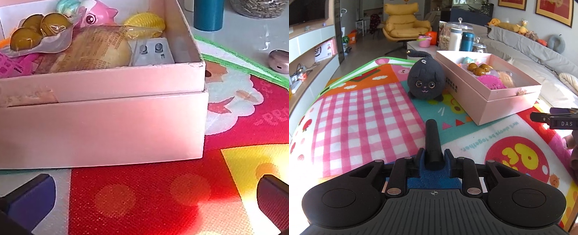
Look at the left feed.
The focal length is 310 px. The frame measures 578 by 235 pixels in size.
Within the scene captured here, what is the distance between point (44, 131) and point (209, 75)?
156 mm

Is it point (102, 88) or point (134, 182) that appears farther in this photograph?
point (134, 182)

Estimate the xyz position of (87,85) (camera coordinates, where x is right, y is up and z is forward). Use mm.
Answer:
(-29, 16, 155)

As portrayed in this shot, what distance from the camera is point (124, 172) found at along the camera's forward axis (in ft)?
0.613

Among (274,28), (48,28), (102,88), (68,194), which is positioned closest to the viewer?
(102,88)

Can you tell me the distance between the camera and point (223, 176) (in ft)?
0.590

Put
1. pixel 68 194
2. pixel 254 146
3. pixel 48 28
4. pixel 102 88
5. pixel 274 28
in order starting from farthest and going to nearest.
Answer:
pixel 274 28 → pixel 48 28 → pixel 254 146 → pixel 68 194 → pixel 102 88

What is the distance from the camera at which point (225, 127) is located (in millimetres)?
215

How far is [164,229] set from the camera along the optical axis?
0.155 m

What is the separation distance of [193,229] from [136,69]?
3.40 inches

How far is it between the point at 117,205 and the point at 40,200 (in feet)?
0.208

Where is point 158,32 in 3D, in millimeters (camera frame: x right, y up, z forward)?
(14, 83, 299)

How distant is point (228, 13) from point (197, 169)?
62.1cm

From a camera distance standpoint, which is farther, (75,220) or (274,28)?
(274,28)

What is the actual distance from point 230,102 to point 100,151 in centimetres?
11.3

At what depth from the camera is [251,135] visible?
21.0cm

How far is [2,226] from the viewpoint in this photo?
7.3 centimetres

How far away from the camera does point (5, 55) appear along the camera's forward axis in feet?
0.710

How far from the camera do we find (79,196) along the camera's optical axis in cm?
17.5

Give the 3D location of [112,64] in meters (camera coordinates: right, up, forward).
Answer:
(-0.022, 0.036, 0.212)

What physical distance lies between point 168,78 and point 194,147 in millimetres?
49

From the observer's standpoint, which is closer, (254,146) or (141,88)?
(141,88)

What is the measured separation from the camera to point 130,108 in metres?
0.163
